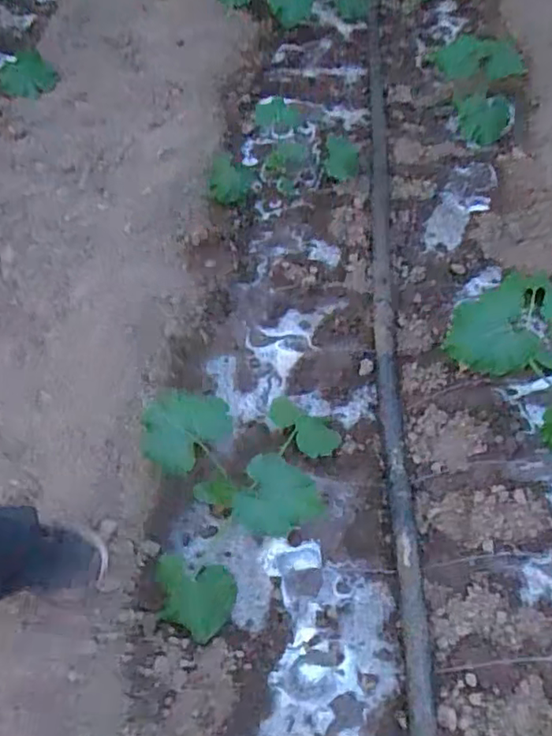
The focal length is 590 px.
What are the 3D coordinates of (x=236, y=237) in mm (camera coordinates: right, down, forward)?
(-99, -325, 1492)

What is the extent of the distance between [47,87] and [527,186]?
4.904ft

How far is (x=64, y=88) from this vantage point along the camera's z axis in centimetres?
194.7

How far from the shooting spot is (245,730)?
2.867ft

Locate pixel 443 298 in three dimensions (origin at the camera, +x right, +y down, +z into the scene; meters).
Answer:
(0.382, -0.157, 1.351)

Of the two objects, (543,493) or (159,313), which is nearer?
(543,493)

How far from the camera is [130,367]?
1226 mm

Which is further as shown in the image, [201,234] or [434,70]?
[434,70]

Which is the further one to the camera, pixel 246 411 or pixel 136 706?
pixel 246 411

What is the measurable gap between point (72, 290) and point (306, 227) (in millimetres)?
579

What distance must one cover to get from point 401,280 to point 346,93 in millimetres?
787

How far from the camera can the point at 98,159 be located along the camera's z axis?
1.619 m

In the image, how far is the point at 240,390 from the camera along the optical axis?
124.8 centimetres

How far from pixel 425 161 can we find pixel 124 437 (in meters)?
1.113

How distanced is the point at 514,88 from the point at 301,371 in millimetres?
1147

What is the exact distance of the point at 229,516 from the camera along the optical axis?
1.053m

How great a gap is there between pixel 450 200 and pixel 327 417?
2.441 ft

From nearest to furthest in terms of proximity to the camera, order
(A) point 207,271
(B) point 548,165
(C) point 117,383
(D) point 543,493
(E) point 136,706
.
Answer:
(E) point 136,706 < (D) point 543,493 < (C) point 117,383 < (A) point 207,271 < (B) point 548,165

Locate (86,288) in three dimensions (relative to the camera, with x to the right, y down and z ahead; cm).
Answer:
(-42.1, -17.6, 133.5)

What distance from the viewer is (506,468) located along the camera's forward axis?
1.105 meters

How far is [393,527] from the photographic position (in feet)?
3.313

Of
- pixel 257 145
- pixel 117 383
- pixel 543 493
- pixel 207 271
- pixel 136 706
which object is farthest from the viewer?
pixel 257 145

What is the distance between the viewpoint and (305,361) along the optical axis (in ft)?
4.154
